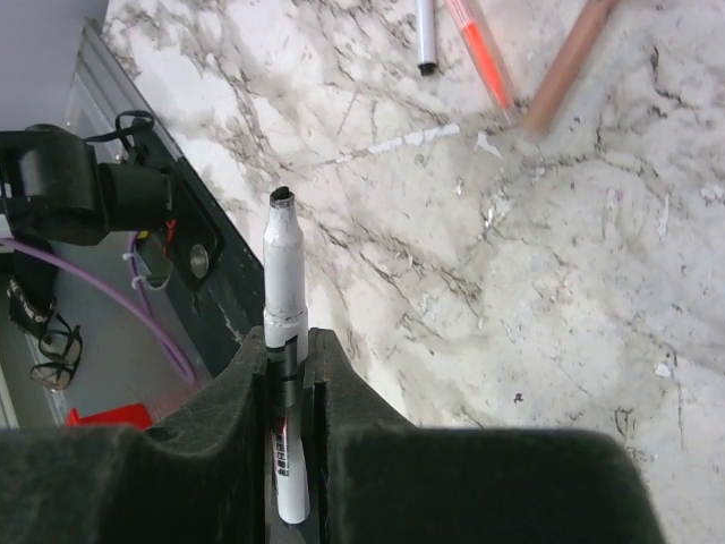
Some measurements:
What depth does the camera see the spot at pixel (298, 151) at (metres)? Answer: 0.348
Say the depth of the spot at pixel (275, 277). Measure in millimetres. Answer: 103
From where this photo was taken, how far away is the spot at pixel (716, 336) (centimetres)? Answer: 20.4
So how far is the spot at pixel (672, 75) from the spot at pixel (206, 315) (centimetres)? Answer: 37.0
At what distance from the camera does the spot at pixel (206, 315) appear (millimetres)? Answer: 436
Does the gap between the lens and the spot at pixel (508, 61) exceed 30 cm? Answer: No.
